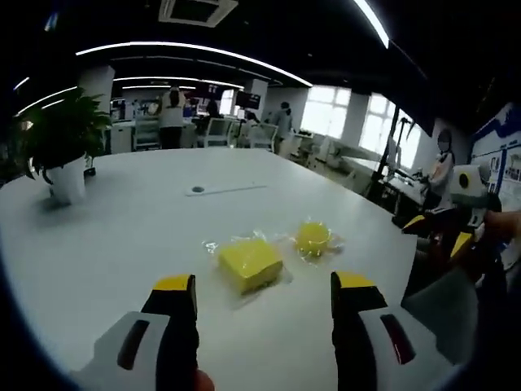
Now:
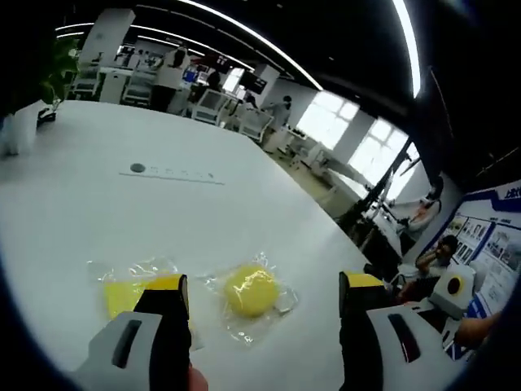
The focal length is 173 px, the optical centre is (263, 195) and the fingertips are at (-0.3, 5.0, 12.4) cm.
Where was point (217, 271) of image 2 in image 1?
[287, 232]
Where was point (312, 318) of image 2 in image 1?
[359, 254]
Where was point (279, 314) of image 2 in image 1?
[335, 253]
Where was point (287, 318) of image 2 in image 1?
[341, 255]
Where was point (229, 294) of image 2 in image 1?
[300, 241]
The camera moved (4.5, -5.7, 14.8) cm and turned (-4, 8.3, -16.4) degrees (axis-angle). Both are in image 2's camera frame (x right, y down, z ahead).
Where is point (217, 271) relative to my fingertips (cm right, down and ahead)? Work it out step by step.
Same point in image 1: (287, 232)
Lens distortion: too large to triangulate
Depth by eye ≈ 25.4 cm
Right of the camera ≈ -7.5 cm
Down from the camera ≈ 12.3 cm
From the fingertips = (right, down, depth) - fingertips = (-7.5, 12.3, 25.4) - (-0.3, 5.0, 12.4) = (-7.2, 7.3, 13.0) cm
Between the fingers? no
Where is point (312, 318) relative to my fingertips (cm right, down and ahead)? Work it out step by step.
Same point in image 1: (359, 254)
Lens distortion: too large to triangulate
Depth by eye ≈ 25.5 cm
Right of the camera ≈ 9.1 cm
Down from the camera ≈ 23.1 cm
From the fingertips = (right, down, depth) - fingertips = (9.1, 23.1, 25.5) - (-0.3, 5.0, 12.4) = (9.4, 18.1, 13.1) cm
Between the fingers? no
